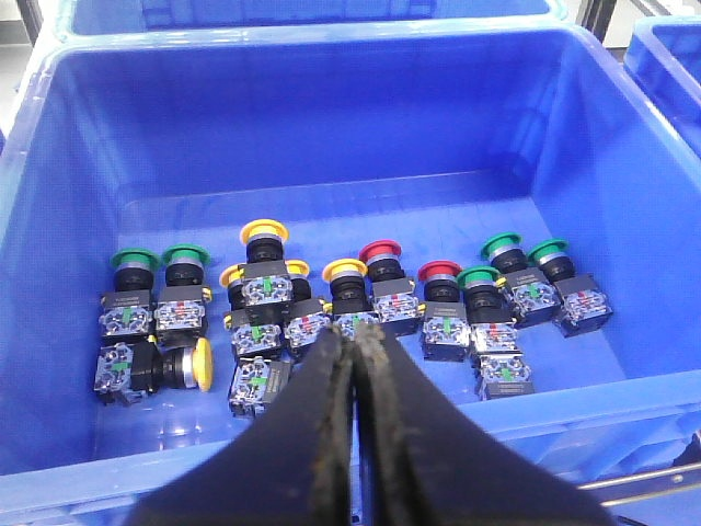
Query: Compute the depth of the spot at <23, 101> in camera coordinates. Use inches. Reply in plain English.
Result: The spot at <23, 101> is at a depth of 13.9 inches.
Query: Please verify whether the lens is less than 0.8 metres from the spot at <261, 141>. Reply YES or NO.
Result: YES
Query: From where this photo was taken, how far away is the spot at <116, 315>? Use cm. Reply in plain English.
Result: The spot at <116, 315> appears at a camera distance of 40.2 centimetres.
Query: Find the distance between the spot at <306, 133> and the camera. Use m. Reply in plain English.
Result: The camera is separated from the spot at <306, 133> by 0.487 metres.
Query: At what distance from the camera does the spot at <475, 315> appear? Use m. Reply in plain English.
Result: The distance between the lens and the spot at <475, 315> is 0.422 metres.
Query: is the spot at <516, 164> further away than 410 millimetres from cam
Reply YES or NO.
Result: YES
